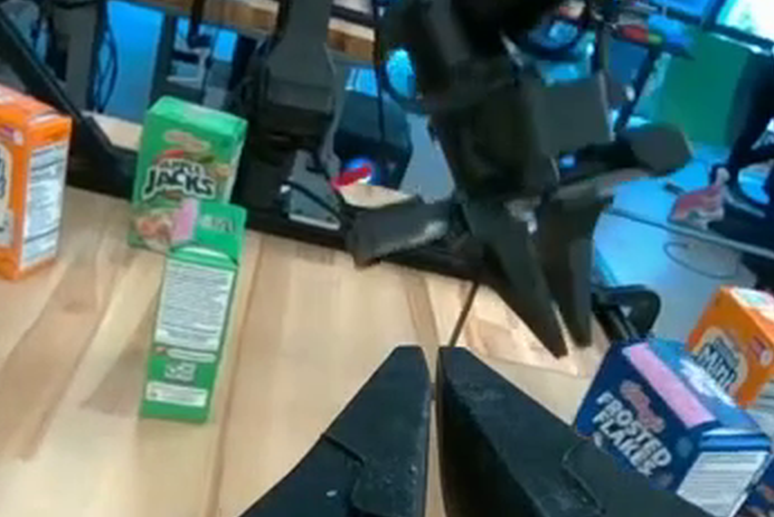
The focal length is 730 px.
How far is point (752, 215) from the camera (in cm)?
351.2
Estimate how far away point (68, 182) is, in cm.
67.9
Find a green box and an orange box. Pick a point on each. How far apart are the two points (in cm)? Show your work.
Green box: at (204, 262), depth ≈ 40.3 cm
Orange box: at (5, 133), depth ≈ 48.8 cm
Difference in the image plane ≈ 17.7 cm
Depth difference = 48.8 - 40.3 = 8.5 cm
Distance = √(difference in the image plane² + depth difference²) = √(17.7² + 8.5²) = 19.6 cm
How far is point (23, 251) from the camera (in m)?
0.52
